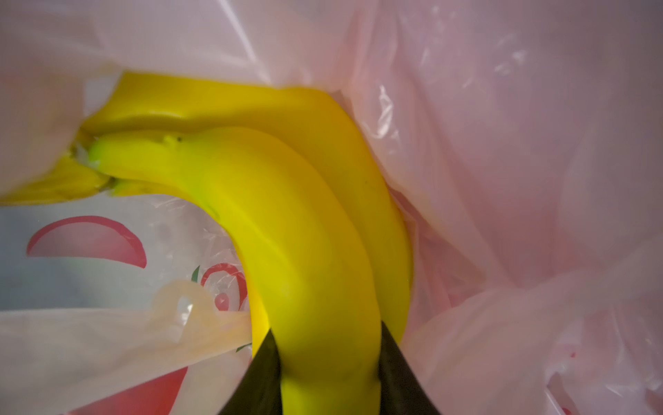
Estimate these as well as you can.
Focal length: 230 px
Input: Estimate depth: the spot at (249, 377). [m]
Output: 0.06 metres
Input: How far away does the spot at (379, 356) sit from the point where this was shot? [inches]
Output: 3 inches
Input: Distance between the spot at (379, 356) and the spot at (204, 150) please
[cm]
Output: 8 centimetres
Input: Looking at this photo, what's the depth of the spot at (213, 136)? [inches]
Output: 3 inches
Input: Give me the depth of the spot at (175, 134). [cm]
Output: 7 centimetres
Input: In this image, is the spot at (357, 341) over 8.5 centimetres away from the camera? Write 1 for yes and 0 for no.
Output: 0
